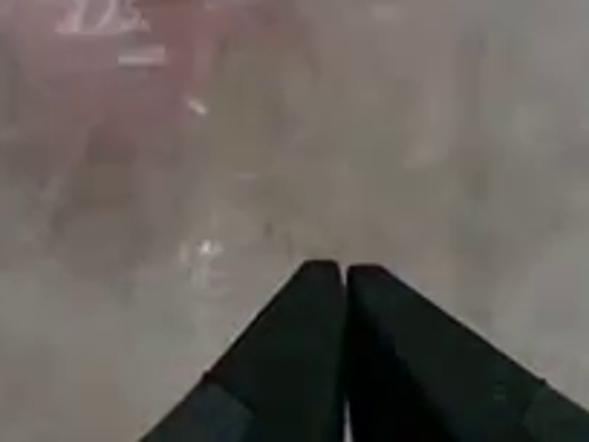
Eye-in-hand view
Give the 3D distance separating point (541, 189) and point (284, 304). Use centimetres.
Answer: 8.8 cm.
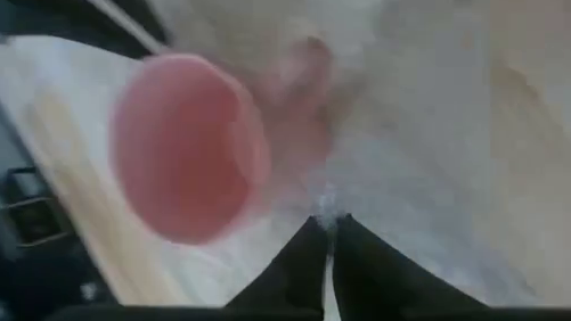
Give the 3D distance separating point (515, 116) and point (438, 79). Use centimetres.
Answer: 4.5 cm.
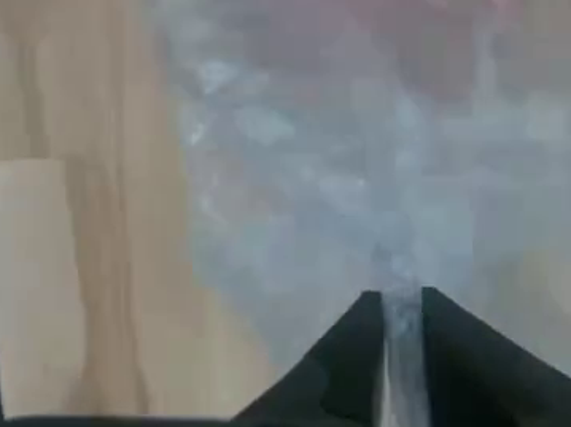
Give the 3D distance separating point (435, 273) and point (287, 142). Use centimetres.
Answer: 10.1 cm.
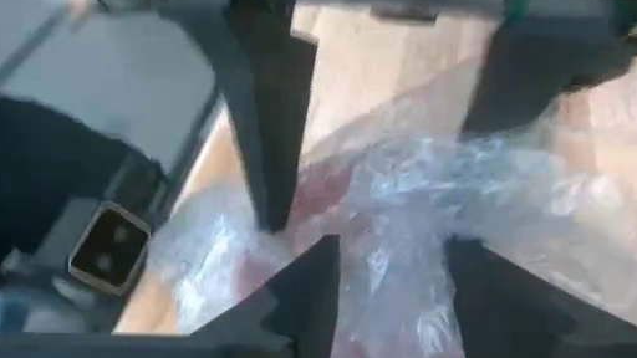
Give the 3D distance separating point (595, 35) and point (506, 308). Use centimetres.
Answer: 6.5 cm.
